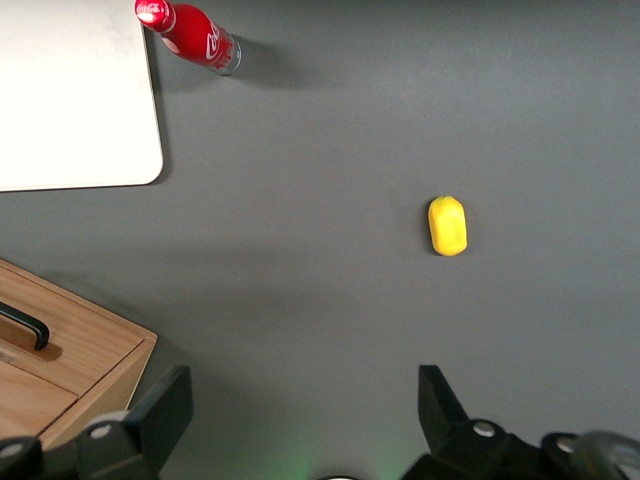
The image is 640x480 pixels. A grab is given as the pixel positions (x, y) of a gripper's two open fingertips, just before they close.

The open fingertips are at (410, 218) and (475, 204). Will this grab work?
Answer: Yes

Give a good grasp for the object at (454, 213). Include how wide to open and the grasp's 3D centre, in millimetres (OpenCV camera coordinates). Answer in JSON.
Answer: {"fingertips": [[421, 227], [466, 220]], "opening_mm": 62, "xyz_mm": [163, -22, 526]}

